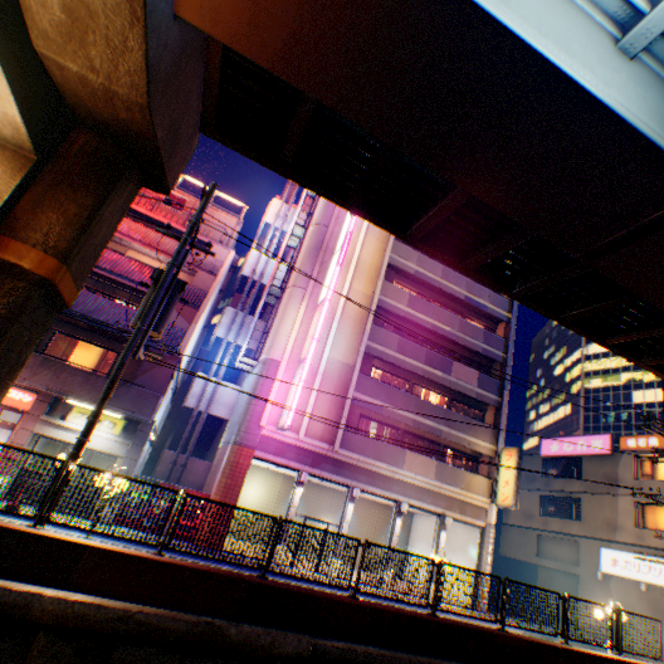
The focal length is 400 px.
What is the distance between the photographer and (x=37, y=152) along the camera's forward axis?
21.1 ft

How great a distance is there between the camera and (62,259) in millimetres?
6631

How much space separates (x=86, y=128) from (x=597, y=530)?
112ft

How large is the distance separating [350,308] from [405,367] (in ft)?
15.6

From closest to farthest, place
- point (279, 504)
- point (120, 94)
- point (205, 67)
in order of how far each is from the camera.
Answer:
point (120, 94) < point (205, 67) < point (279, 504)

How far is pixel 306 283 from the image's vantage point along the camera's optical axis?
22.9 meters

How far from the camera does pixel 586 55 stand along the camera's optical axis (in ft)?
16.2

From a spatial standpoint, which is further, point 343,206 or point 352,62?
point 343,206

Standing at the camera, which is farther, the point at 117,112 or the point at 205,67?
the point at 205,67

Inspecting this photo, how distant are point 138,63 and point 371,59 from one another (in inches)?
114

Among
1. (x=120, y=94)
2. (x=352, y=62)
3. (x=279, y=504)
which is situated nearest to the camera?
(x=352, y=62)

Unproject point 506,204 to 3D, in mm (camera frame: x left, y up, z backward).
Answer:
(-2863, 2077, -6529)

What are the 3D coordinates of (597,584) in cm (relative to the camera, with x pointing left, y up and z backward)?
(-1736, -1645, -2492)

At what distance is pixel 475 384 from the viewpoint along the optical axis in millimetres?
25053

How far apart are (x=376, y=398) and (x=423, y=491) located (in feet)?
18.8

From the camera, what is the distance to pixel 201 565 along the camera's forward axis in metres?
8.34

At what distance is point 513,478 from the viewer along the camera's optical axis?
71.7 ft

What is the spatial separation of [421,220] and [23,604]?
10.7 metres

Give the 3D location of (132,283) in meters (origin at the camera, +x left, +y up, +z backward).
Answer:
(9.94, 2.38, -20.76)

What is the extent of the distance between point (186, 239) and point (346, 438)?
13692mm

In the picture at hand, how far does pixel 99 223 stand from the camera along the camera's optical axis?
7.27 metres

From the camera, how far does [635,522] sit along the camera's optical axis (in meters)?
24.6

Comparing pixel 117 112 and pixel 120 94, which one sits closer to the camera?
pixel 120 94
